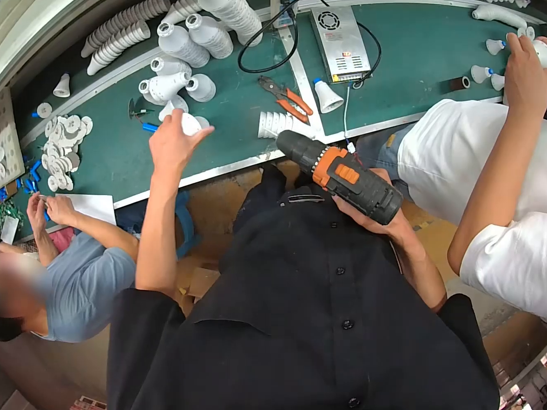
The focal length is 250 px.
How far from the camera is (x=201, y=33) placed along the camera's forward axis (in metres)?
0.41

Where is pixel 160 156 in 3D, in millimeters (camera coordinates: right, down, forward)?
(-216, -92, 441)

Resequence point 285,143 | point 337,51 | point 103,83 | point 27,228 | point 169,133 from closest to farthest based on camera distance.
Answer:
1. point 285,143
2. point 169,133
3. point 337,51
4. point 103,83
5. point 27,228

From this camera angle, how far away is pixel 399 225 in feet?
1.13

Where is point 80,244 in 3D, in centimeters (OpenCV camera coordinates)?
(-66.5, 15.0, 68.2)

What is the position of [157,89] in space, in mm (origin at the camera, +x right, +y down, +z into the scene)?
(-264, -265, 491)

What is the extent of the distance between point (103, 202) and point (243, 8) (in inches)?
28.50

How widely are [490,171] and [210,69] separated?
0.69 metres

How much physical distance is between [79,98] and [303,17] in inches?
30.69

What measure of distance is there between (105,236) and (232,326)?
0.64 meters

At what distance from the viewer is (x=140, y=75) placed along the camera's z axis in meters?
0.61

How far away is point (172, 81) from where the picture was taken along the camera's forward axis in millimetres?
482

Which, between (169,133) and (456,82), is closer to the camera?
(169,133)

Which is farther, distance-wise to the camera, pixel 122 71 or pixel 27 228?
pixel 27 228

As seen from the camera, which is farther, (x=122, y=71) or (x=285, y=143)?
(x=122, y=71)

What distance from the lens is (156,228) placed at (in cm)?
41.5

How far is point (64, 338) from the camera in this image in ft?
1.45

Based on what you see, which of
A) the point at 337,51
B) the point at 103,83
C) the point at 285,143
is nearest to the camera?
the point at 285,143

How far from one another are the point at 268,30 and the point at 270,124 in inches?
11.40

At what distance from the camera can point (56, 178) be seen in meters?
0.68

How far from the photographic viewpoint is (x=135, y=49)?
0.58 m

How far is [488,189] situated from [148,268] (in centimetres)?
56.1

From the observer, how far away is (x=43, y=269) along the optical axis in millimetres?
531
